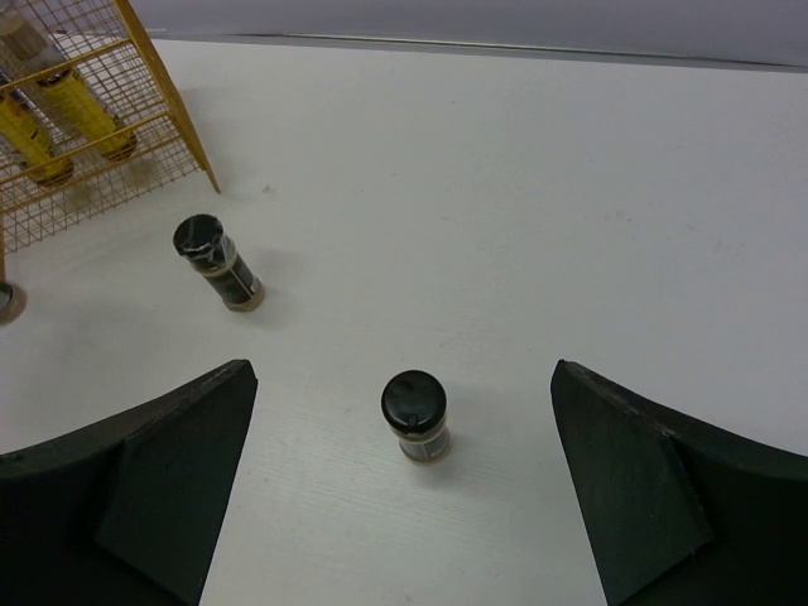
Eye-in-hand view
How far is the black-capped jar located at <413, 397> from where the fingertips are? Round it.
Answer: 0.17 meters
